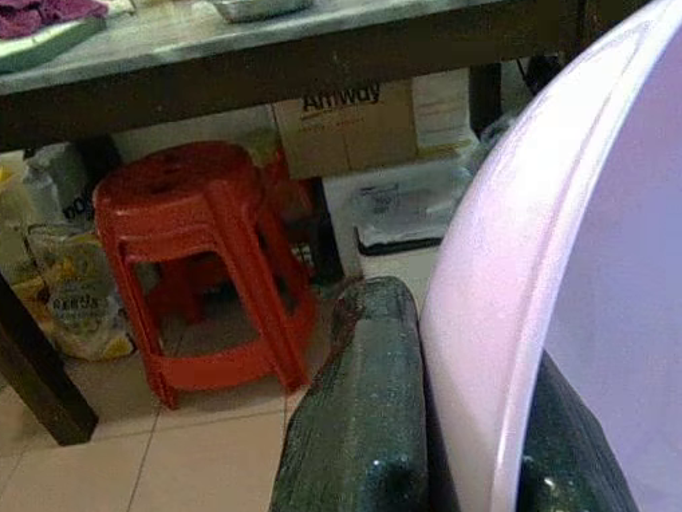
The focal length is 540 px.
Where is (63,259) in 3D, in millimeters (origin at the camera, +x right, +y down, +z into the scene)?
(-614, 8, 1239)

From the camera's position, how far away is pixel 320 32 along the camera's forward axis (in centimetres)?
68.8

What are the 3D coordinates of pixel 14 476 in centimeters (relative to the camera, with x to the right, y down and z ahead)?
(-66.2, 44.7, 112.6)

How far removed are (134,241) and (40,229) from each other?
445 mm

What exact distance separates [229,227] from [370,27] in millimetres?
442

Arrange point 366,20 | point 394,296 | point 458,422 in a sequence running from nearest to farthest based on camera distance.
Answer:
point 458,422 < point 394,296 < point 366,20

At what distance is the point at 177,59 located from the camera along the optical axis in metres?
0.704

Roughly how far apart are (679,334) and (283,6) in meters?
0.712

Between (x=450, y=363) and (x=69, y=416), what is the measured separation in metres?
1.225

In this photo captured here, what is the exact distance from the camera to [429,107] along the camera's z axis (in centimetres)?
129.7

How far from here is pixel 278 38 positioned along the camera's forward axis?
692mm

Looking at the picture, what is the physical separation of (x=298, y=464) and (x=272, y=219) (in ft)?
3.848

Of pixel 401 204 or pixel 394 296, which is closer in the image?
pixel 394 296

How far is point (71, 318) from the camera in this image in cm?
131.8

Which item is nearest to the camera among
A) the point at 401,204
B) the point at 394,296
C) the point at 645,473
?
the point at 394,296

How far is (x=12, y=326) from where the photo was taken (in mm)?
993

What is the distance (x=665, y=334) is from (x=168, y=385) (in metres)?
1.161

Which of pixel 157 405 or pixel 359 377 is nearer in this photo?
pixel 359 377

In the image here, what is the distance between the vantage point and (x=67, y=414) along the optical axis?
3.640 feet

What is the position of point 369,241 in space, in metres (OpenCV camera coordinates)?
(0.059, -0.029, 1.128)

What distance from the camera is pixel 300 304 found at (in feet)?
4.010

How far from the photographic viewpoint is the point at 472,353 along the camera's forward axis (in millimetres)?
64

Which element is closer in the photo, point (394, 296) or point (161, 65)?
point (394, 296)
